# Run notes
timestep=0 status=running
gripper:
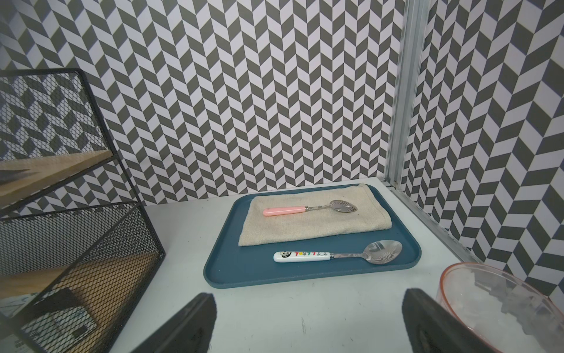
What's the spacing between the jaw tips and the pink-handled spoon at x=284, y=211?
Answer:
11.5 inches.
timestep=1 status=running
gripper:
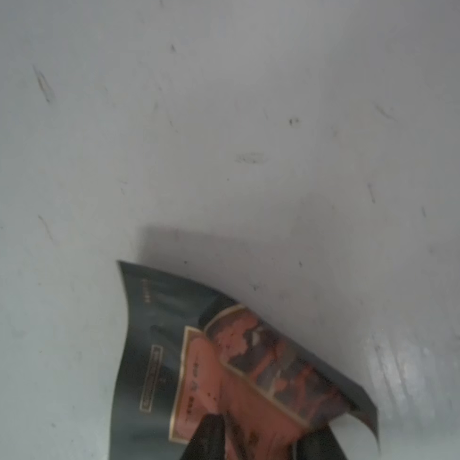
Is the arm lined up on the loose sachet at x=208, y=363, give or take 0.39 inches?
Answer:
Nope.
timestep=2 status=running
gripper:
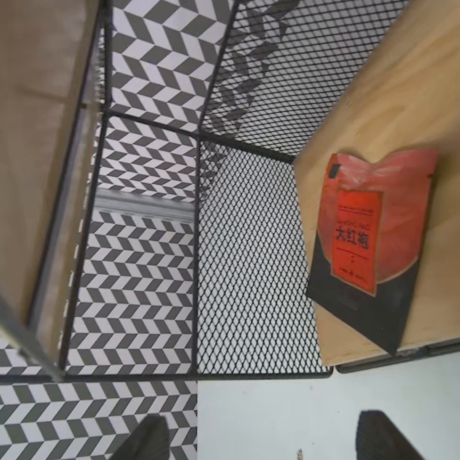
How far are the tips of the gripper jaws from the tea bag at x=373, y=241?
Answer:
4.7 inches.
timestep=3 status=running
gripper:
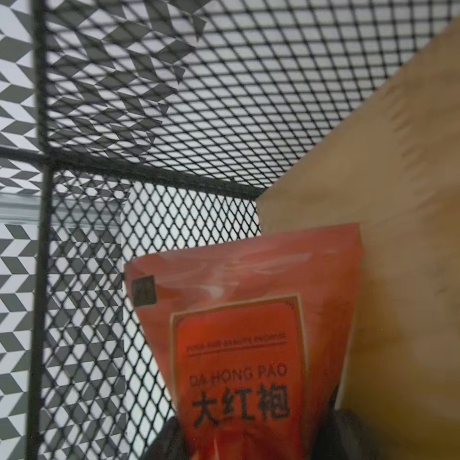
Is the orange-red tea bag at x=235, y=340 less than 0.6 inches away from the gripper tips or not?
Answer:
Nope.
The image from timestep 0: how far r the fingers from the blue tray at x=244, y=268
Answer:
8.5 inches.
